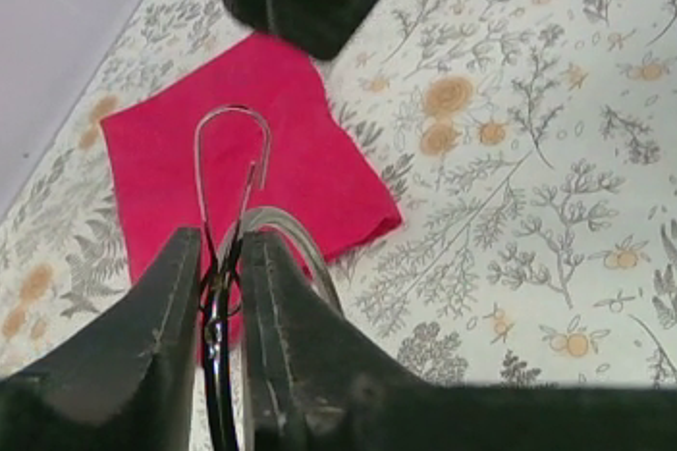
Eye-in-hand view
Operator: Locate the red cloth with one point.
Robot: <319, 185>
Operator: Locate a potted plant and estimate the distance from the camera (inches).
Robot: This photo doesn't show any potted plant.
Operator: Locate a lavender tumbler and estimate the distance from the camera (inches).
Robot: I can't see the lavender tumbler here.
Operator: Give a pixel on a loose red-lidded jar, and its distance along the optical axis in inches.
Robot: I can't spot any loose red-lidded jar.
